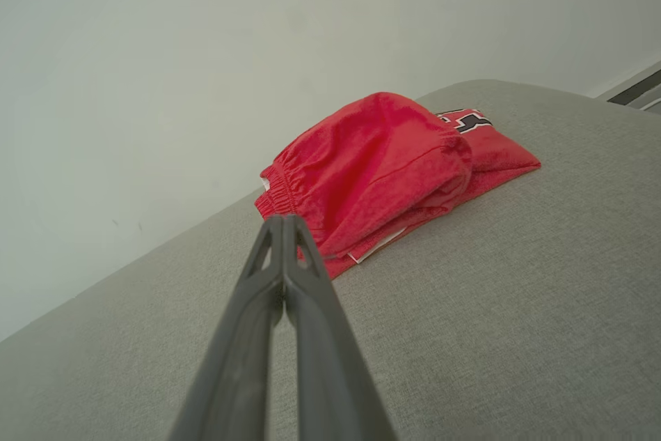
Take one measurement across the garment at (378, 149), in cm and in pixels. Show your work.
Real size ≈ 14.2 cm
Endpoints: (353, 102), (419, 225)
Size in the image = √((419 - 353)² + (225 - 102)²) = 140 px
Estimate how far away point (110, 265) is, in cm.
68.3
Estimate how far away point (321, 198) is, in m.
0.328
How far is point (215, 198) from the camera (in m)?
0.648
